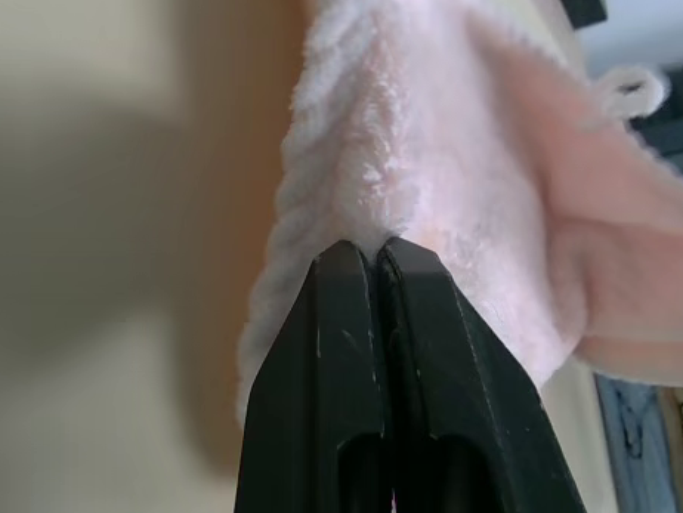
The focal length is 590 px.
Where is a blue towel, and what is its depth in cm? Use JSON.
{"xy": [634, 432], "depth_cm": 39.9}
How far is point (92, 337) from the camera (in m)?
0.086
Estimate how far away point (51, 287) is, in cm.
8.3
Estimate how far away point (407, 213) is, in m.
0.099
